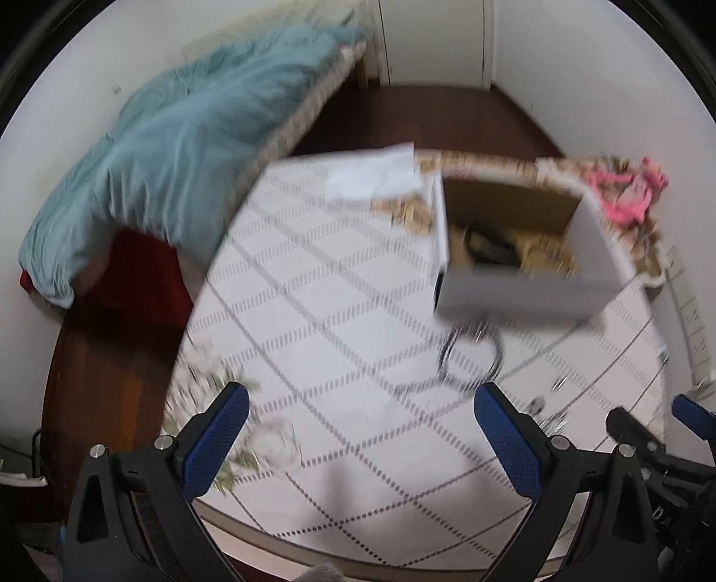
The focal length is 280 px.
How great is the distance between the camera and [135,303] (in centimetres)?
49.9

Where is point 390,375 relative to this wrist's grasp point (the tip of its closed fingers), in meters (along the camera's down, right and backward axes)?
(0.024, 0.026, -0.089)

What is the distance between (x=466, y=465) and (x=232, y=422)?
17.5 cm

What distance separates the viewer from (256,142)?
15.98 inches

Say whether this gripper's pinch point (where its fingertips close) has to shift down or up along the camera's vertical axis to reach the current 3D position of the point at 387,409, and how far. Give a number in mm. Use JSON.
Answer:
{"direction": "down", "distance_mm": 49}

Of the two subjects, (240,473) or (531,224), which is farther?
(531,224)

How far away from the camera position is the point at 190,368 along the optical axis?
244mm

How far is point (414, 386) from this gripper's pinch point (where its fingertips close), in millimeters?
98

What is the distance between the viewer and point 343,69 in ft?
2.84

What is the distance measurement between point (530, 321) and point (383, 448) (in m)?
0.17

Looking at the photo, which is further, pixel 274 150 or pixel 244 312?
pixel 274 150

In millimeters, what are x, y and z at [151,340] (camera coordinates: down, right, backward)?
(134, -774, -800)

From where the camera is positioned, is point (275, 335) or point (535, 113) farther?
point (535, 113)

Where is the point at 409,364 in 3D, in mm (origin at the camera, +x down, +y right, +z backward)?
(50, 41, -222)

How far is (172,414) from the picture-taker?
0.723 feet

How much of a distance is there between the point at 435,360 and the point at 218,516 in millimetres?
246

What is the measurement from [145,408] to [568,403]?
106.8 cm

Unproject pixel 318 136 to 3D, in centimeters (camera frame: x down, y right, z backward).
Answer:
(-92.0, -22.4, -129.3)

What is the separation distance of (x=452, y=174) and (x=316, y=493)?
0.31 meters

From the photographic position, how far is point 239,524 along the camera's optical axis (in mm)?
165

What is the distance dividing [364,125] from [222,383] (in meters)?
1.53

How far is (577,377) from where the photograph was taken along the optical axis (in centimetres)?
18.8

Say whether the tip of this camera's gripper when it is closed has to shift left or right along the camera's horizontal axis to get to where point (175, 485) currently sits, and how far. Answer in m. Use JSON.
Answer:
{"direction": "left", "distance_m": 0.045}

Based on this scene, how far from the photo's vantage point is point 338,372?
8.91 inches

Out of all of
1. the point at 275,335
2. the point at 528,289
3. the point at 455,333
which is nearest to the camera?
the point at 528,289

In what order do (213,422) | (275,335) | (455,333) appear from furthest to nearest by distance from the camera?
(275,335) > (455,333) > (213,422)

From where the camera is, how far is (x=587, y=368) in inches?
7.44
